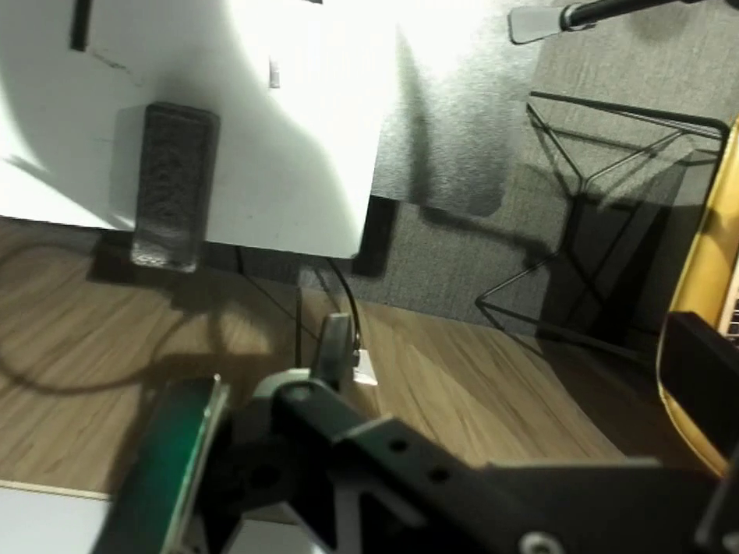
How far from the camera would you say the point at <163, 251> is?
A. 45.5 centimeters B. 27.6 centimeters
A
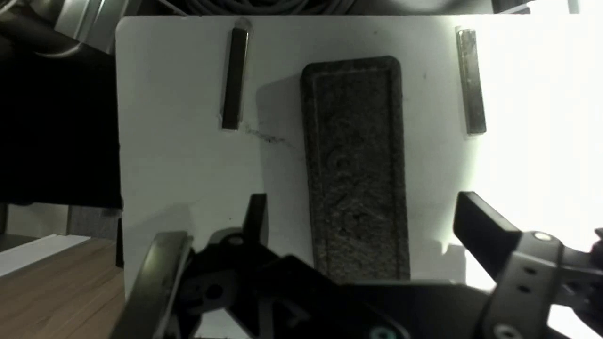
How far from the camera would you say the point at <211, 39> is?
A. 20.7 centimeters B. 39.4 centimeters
A
